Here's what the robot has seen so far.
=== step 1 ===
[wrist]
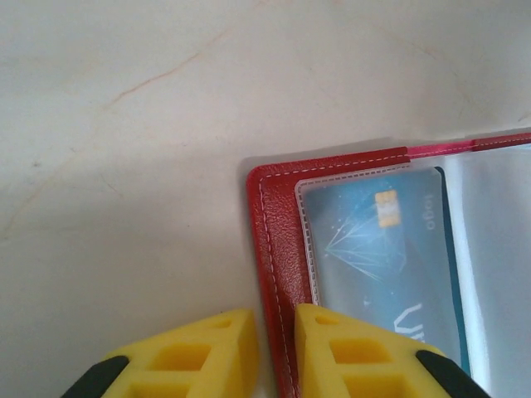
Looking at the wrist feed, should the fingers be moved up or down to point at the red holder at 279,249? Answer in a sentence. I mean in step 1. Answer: That's a move up.
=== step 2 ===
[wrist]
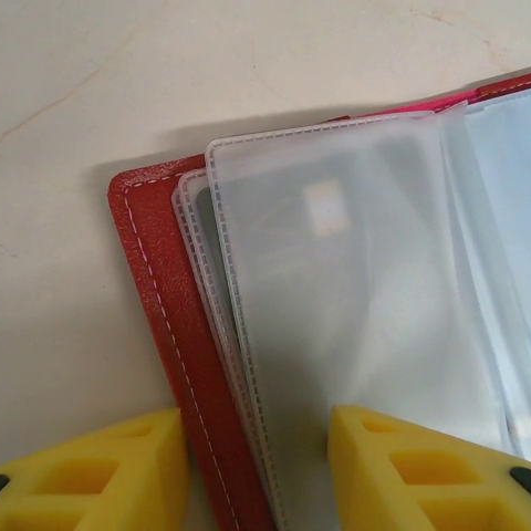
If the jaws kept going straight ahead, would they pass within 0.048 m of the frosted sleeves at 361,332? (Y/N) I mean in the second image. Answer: Y.
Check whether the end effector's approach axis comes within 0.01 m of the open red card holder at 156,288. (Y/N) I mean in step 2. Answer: N.
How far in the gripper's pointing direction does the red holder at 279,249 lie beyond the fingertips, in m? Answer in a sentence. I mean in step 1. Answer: It's 0.009 m.
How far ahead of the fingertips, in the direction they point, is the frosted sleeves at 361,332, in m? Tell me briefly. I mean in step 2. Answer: 0.014 m from the fingertips.
